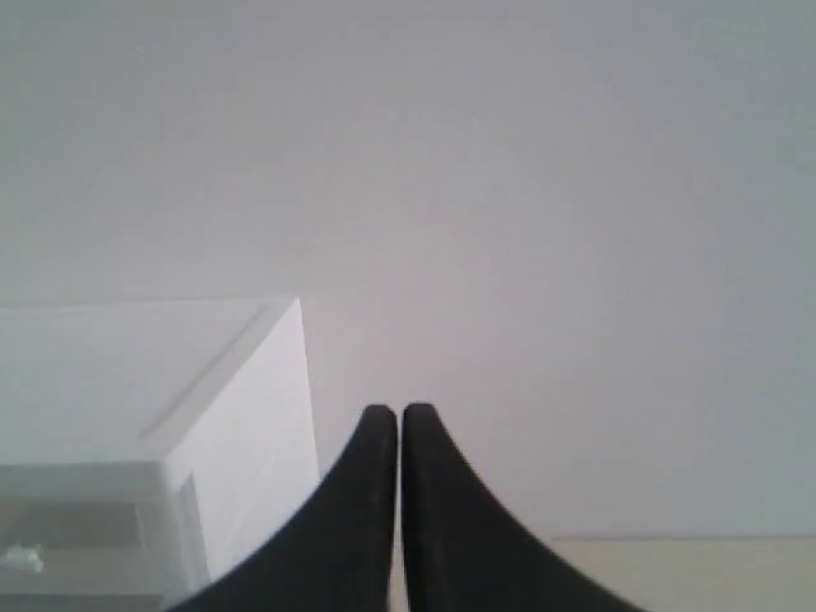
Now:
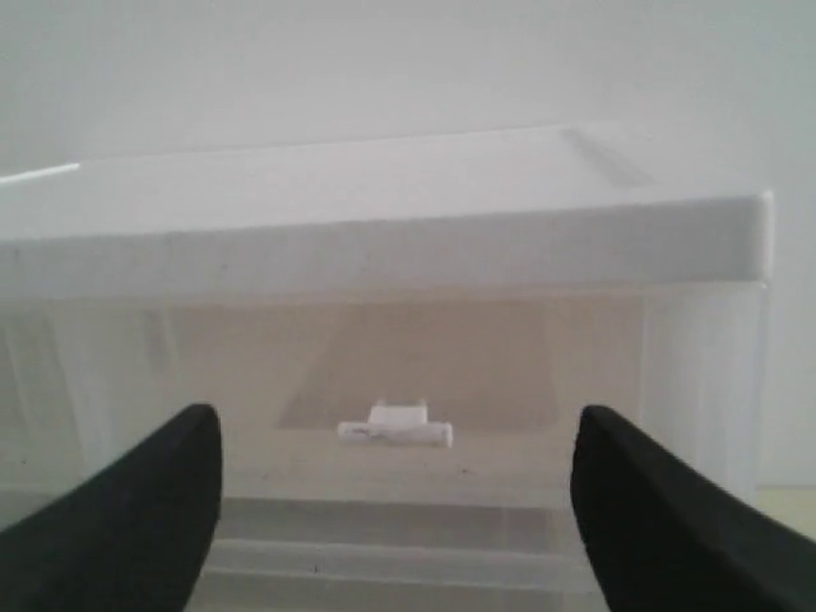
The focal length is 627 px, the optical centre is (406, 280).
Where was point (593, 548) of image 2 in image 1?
on the gripper
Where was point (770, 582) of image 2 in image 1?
on the gripper
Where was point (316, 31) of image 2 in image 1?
[91, 238]
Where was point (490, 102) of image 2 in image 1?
[220, 289]
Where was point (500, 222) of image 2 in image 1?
[51, 481]
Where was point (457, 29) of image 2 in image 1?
[191, 242]
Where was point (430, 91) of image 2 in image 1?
[177, 280]
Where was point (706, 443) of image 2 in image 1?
[195, 577]
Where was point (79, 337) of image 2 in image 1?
out of view
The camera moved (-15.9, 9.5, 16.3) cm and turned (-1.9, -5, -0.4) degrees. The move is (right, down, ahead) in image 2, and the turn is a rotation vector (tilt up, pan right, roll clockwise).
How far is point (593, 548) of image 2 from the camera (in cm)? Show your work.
In image 1: it moves with the camera, so can't triangulate
Depth ≈ 10.9 cm
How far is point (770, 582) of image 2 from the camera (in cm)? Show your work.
In image 1: it moves with the camera, so can't triangulate
Depth ≈ 6.5 cm
